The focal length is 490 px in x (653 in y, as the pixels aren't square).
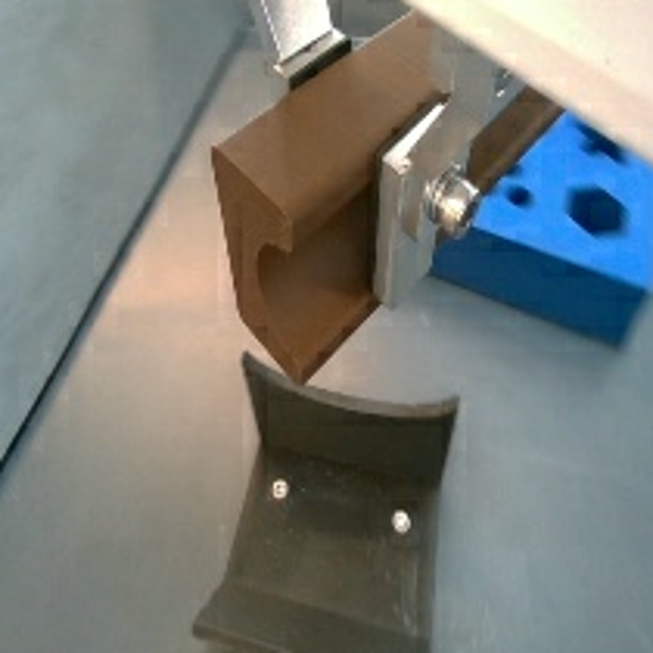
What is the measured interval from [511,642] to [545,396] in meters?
0.129

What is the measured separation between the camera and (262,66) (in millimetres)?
557

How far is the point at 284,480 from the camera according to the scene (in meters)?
0.308

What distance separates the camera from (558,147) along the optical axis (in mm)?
386

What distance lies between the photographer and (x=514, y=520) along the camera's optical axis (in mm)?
296

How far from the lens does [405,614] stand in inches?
10.55

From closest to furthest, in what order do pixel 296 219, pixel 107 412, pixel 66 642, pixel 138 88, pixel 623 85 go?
pixel 623 85, pixel 296 219, pixel 66 642, pixel 107 412, pixel 138 88

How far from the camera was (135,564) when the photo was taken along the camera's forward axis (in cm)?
29.6

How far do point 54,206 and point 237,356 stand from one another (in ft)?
0.583

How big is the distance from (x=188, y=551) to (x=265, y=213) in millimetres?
236

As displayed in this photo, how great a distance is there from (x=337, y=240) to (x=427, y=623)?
0.198 meters

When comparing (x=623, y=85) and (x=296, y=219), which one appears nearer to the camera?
(x=623, y=85)

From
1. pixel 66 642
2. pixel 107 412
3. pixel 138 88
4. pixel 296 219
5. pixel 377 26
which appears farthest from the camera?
pixel 377 26

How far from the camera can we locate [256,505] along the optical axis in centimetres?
30.2

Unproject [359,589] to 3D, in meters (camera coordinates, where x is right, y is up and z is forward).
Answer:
(0.019, -0.113, 0.275)

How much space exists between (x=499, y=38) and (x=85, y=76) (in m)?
0.459

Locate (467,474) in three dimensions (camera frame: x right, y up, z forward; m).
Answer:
(0.092, -0.072, 0.313)

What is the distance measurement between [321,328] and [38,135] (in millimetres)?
370

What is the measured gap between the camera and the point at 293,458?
1.037ft

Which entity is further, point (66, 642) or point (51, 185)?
point (51, 185)

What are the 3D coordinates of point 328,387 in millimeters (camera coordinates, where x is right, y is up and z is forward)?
(1, -33, 349)

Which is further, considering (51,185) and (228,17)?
(228,17)

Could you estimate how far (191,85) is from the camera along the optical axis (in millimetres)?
518
